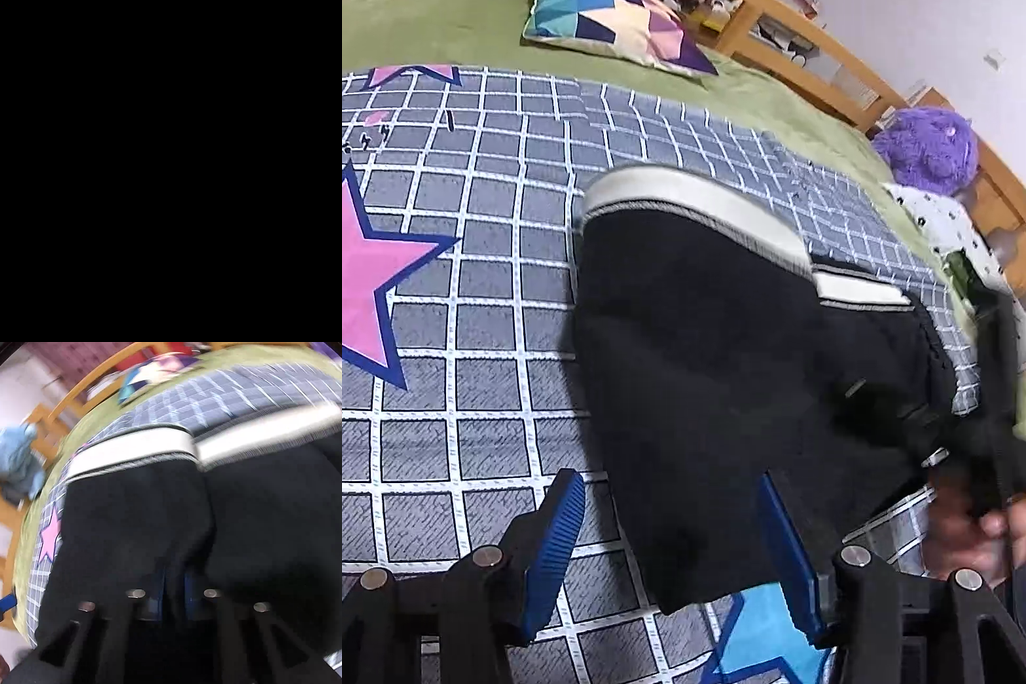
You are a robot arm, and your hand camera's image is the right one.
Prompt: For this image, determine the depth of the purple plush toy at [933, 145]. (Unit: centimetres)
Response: 105.1 cm

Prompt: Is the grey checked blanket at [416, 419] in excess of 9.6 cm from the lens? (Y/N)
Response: Y

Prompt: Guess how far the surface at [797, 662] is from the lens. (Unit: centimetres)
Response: 19.3 cm

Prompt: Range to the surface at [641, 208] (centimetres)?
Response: 24.4 cm

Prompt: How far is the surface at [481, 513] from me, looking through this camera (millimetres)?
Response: 163 mm

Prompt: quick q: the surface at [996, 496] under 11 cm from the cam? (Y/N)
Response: N

